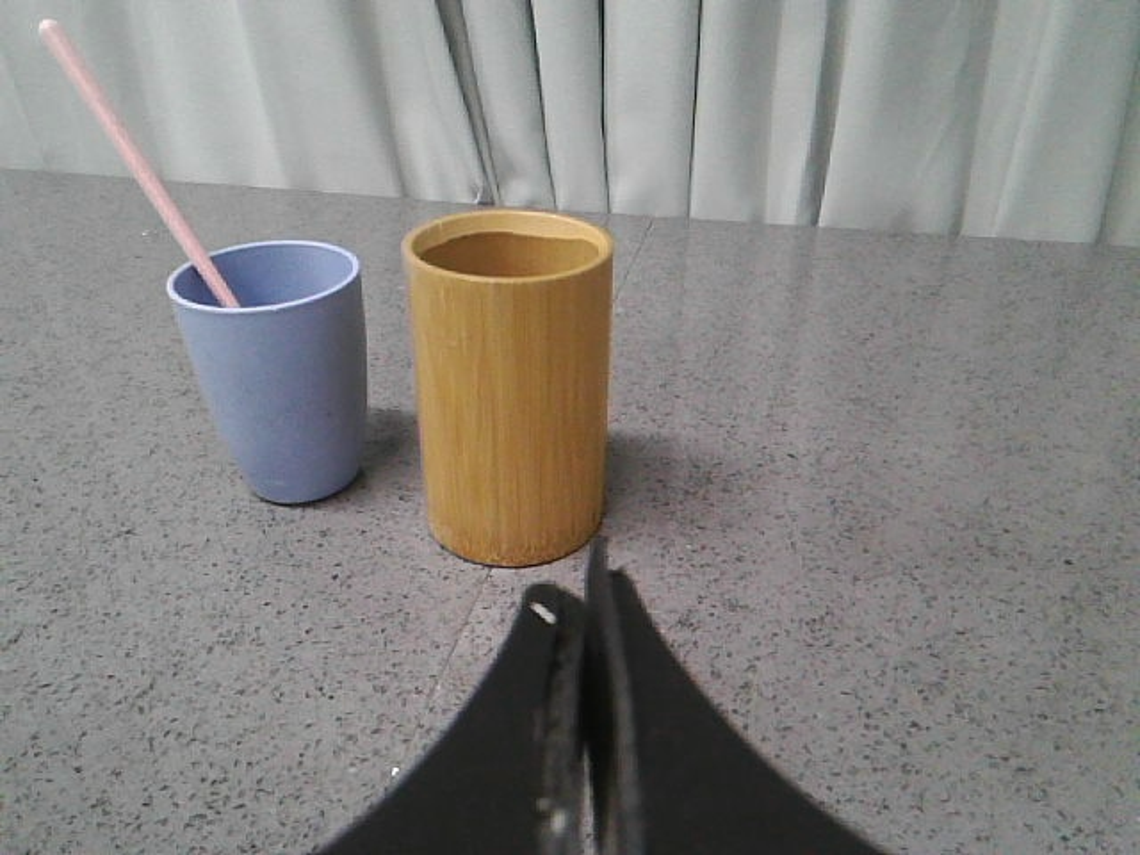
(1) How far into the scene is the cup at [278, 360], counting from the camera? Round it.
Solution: Roughly 36 centimetres.
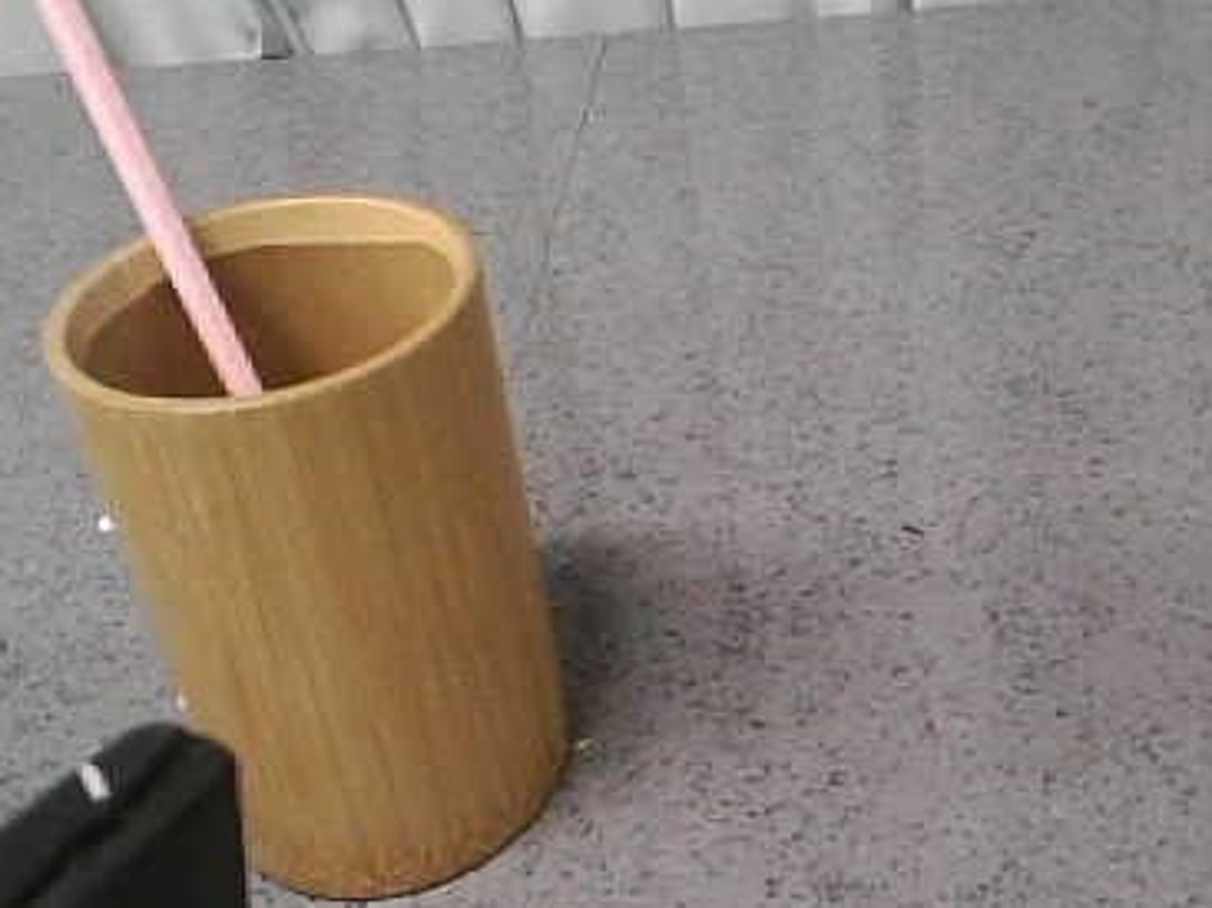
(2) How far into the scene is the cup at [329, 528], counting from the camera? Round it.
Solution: Roughly 30 centimetres.
